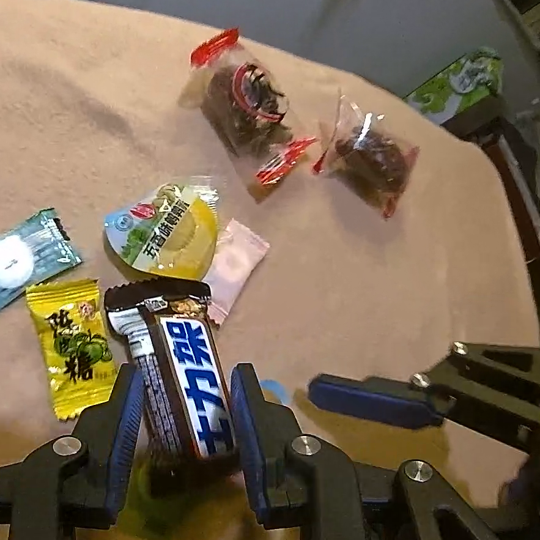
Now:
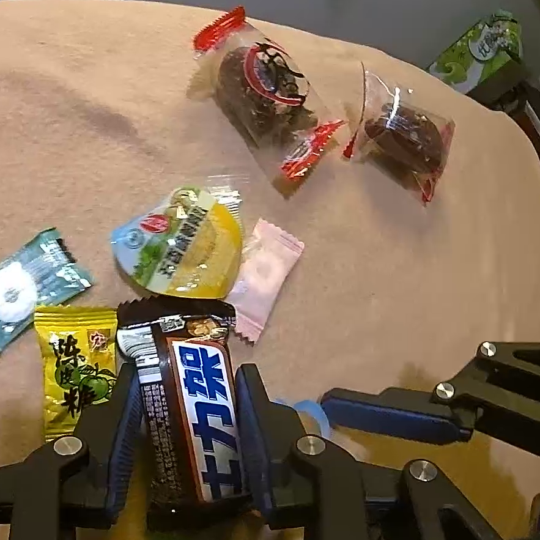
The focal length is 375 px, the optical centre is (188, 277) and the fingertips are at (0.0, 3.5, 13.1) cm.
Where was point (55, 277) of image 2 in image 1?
[52, 251]
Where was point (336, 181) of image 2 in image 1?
[304, 191]
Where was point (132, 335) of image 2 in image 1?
[122, 316]
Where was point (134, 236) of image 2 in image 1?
[124, 221]
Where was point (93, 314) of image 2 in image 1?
[84, 288]
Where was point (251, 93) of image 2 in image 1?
[236, 107]
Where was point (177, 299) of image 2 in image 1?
[160, 279]
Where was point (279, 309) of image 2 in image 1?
[244, 297]
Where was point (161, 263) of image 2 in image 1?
[146, 245]
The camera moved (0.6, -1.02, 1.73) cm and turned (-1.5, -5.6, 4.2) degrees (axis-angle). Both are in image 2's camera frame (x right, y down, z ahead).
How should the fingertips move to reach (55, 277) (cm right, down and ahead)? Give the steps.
Same point in image 1: (52, 251)
Lens distortion: small
Corrected for the turn = (52, 251) rotated by (1.5, 5.6, -4.2) degrees = (90, 250)
Parallax in x = 90 − 55 = 35 px
Pixels from centre = 90 − 188 = -98 px
Depth = (focal length × move right − pixels from centre × move ahead) ÷ parallax = (375 × 0.6 − (-98) × 1.73) ÷ 35 = (225 − (-169.54)) ÷ 35 = 394.54 ÷ 35 = 11.3 cm
Right of the camera ≈ -4.2 cm
Down from the camera ≈ 0.0 cm
From the fingertips = (right, down, depth) − fingertips = (-4.2, 0.0, 11.3) − (0.0, 3.5, 13.1) = (-4.2, -3.5, -1.8) cm
Between the fingers? no
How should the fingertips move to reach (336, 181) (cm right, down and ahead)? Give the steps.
Same point in image 1: (304, 191)
Lens distortion: too large to triangulate
Depth by eye ≈ 17.0 cm
Right of the camera ≈ 7.2 cm
Down from the camera ≈ -4.7 cm
From the fingertips = (right, down, depth) − fingertips = (7.2, -4.7, 17.0) − (0.0, 3.5, 13.1) = (7.2, -8.2, 3.9) cm
Between the fingers? no
